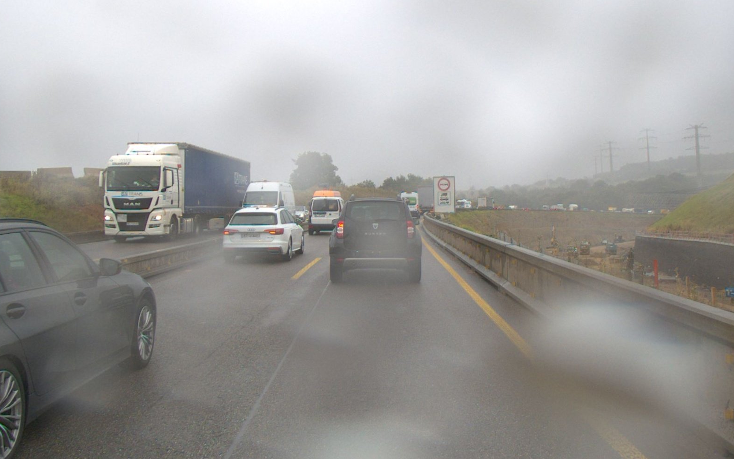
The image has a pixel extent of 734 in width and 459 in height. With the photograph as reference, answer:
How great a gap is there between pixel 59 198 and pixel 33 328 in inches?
1889

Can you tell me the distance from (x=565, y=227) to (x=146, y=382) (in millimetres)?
5205

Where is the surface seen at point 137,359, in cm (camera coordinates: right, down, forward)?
(-209, 112, 692)

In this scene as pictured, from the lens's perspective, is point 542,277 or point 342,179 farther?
point 342,179

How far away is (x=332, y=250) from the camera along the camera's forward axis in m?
14.1

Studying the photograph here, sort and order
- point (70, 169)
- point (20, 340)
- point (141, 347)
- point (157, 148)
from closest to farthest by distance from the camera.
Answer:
point (20, 340), point (141, 347), point (157, 148), point (70, 169)

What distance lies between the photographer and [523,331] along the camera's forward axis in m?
8.97

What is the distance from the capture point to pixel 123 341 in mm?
6839

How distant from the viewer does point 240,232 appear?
19.4m

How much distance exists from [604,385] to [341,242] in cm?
819

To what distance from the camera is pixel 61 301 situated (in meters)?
5.38

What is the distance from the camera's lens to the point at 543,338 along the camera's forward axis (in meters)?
8.93

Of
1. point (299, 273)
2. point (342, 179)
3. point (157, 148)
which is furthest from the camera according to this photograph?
point (157, 148)

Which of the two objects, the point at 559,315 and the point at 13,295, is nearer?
the point at 13,295

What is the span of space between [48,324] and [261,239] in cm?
1432

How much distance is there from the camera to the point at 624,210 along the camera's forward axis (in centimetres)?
749

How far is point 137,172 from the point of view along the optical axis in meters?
31.5

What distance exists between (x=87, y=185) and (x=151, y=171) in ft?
101

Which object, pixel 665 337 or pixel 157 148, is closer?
pixel 665 337

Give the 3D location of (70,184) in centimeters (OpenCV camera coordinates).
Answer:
(-2087, -301, 5339)

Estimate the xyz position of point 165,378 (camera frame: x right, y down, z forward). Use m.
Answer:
(-1.83, 1.30, 6.95)

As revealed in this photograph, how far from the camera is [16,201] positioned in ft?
140

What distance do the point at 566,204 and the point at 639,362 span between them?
9.61 ft
